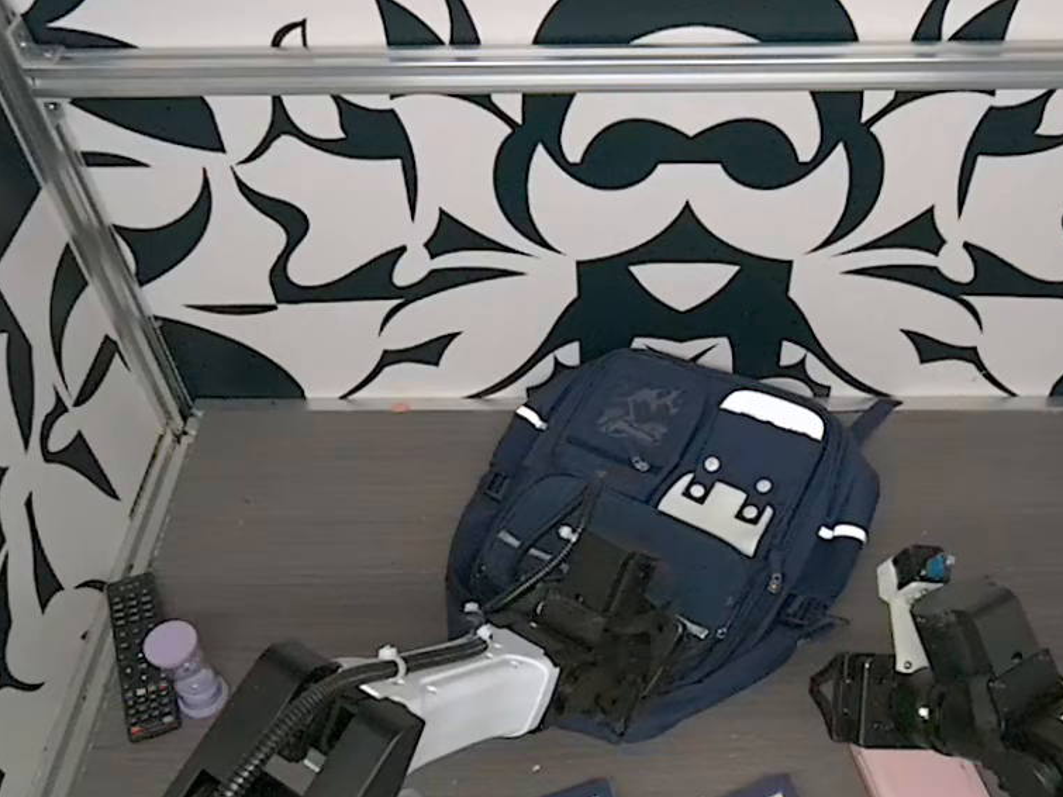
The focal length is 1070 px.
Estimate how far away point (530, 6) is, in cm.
92.8
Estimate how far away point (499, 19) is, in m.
0.938
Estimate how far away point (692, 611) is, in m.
1.002
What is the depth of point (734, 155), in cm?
105.6
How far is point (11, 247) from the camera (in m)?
0.972
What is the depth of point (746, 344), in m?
1.235
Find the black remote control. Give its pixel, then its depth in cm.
(134, 600), 104.0 cm
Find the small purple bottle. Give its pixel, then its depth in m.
(175, 648), 0.922 m
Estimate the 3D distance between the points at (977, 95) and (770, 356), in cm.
36.1
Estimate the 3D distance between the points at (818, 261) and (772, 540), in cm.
32.0
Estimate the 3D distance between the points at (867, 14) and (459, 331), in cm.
53.9
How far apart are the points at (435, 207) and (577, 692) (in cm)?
59.1
